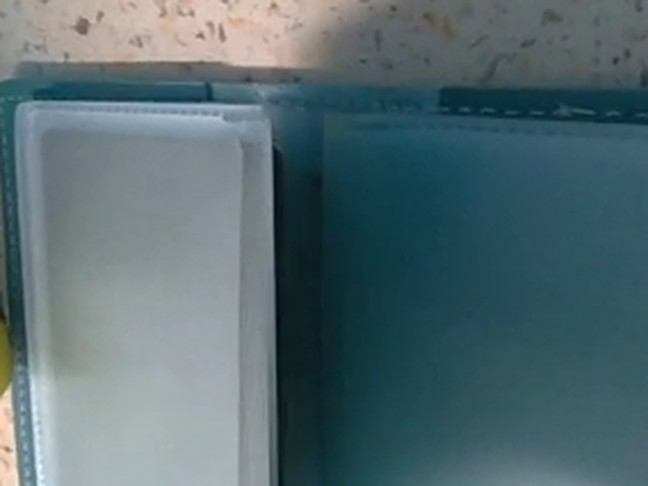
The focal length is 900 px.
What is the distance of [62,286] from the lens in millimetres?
164

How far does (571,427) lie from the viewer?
11.1cm

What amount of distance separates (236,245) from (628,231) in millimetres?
59

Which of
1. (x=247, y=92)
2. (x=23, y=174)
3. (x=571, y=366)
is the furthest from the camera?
(x=23, y=174)

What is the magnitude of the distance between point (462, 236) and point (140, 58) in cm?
7.0

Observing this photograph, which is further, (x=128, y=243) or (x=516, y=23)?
(x=128, y=243)

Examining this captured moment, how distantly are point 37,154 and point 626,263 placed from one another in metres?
0.107

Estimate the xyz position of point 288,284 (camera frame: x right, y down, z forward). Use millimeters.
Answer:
(-5, 6, 132)

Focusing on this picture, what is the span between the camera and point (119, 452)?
0.164 metres

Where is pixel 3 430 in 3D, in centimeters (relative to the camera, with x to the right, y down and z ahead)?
(-7.4, 4.3, 20.3)

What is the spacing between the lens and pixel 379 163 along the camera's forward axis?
0.122m

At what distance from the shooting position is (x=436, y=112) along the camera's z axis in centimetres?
11.8

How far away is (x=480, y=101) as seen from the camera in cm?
11.7

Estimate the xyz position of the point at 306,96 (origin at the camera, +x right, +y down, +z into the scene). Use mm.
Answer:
(-3, -22, 134)

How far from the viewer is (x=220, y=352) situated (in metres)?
0.144

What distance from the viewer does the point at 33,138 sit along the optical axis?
0.530 ft

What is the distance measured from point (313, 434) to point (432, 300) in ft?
0.103

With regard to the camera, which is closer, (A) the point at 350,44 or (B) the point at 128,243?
(A) the point at 350,44

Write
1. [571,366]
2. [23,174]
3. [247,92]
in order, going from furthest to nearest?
[23,174] > [247,92] > [571,366]

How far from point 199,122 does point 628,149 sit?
64 mm

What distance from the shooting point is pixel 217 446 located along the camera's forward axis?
148 millimetres

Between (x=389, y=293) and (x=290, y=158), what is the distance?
24 mm
